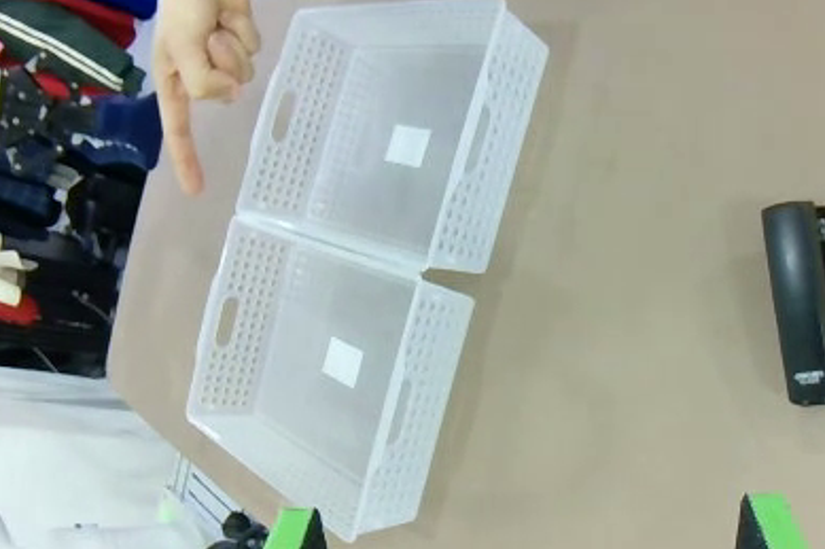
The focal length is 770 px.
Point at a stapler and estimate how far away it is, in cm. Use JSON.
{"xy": [806, 329], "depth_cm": 40.5}
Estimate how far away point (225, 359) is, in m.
0.750
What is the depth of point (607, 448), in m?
0.521
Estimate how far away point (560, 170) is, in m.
0.579
